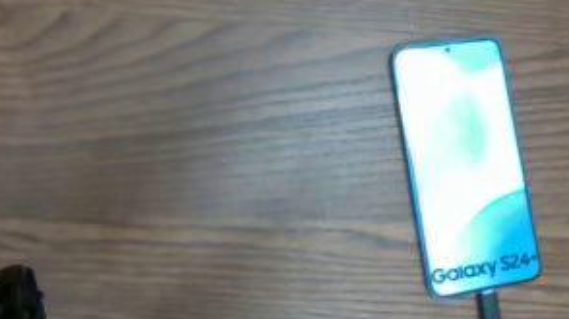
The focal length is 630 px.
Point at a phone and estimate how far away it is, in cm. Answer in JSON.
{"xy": [451, 84], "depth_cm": 40.3}
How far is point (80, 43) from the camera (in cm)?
37.3
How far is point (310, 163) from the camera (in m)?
0.387
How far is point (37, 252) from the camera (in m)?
0.349
